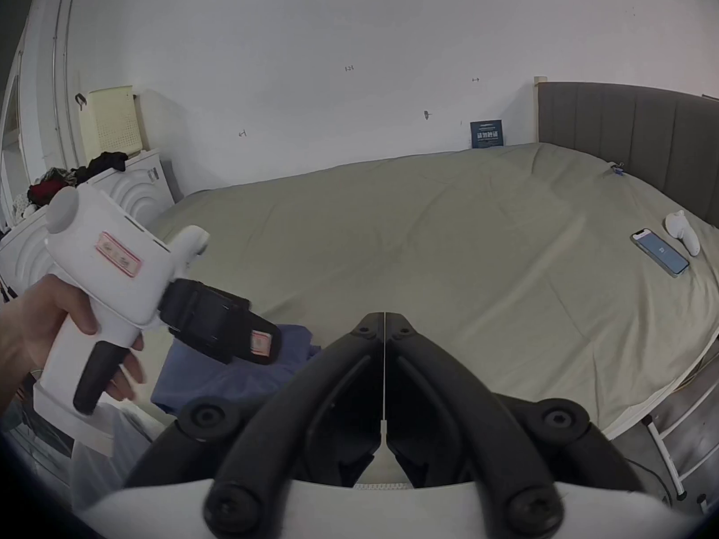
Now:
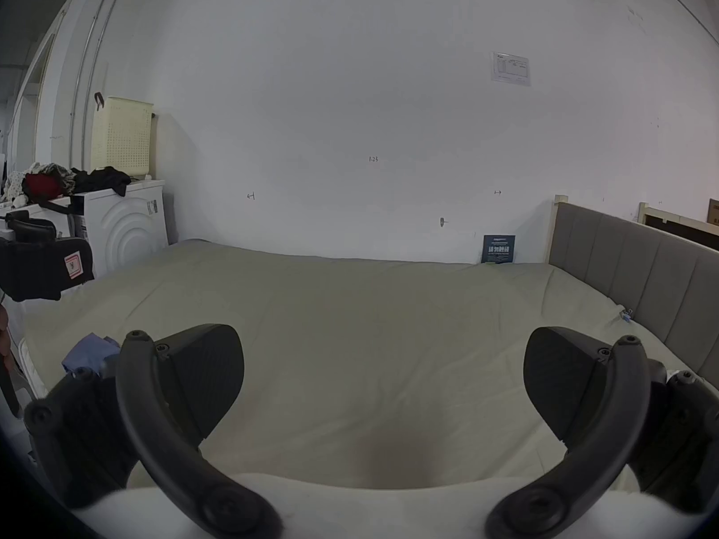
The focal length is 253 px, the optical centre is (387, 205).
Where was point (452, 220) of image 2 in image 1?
[436, 112]
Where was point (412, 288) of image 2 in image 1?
[405, 171]
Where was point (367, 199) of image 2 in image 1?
[351, 106]
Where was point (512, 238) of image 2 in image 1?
[498, 123]
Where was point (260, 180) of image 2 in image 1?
[248, 116]
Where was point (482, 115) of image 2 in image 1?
[446, 11]
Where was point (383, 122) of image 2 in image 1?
[351, 33]
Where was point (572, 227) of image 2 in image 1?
[554, 102]
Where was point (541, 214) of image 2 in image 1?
[523, 97]
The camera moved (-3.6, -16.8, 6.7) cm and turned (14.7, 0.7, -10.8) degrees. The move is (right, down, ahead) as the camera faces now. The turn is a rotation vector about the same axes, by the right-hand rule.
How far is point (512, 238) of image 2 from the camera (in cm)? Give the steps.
Same point in image 1: (498, 123)
Lens distortion: too large to triangulate
Depth ≈ 118.8 cm
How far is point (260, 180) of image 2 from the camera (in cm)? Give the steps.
Same point in image 1: (248, 116)
Lens distortion: too large to triangulate
Depth ≈ 118.0 cm
